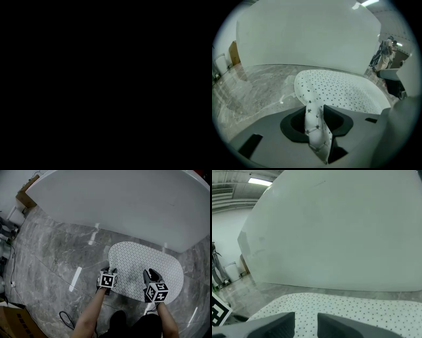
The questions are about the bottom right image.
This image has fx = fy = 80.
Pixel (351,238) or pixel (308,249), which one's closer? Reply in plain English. Pixel (351,238), I think.
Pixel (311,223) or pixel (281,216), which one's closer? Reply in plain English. Pixel (311,223), I think.
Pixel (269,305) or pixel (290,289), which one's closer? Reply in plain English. Pixel (269,305), I think.
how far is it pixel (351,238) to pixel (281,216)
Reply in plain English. Best guess: 30.0 centimeters.
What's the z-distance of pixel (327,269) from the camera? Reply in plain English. I'd estimate 30.6 centimeters.
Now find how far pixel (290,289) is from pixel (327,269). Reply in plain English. Around 25.2 centimeters.
